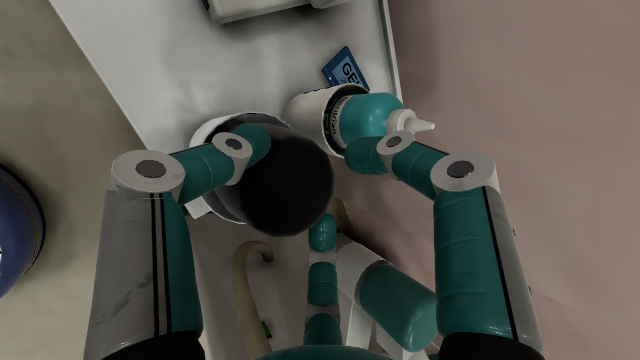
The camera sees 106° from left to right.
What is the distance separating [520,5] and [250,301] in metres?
0.554

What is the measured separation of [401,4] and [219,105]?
0.374 meters

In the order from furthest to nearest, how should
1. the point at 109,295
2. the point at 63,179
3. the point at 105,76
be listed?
the point at 63,179 > the point at 105,76 > the point at 109,295

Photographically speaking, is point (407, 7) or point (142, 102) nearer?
point (142, 102)

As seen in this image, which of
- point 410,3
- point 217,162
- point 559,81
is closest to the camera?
point 217,162

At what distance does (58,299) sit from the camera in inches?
35.86

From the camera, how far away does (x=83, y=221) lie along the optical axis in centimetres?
90.1

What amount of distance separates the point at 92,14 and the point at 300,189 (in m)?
0.220

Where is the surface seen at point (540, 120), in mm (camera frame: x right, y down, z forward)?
(312, -84, 345)

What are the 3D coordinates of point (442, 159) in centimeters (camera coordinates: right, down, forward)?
(4.1, -0.7, 8.1)

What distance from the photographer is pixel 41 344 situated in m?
0.913

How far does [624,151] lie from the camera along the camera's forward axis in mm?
294

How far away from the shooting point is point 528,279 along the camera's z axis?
48.2 cm

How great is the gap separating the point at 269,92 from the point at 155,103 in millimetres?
112

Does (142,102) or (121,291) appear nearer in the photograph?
(121,291)

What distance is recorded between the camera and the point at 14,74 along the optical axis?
738 mm

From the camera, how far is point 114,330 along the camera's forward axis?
0.043 meters

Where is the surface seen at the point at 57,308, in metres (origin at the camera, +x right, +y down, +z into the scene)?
(-0.987, 0.483, 0.915)

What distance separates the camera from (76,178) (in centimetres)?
86.5

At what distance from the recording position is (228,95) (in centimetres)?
25.5

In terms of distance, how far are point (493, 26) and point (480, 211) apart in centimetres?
40.3

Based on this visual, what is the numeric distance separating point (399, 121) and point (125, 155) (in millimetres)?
163

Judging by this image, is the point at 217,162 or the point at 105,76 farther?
the point at 105,76
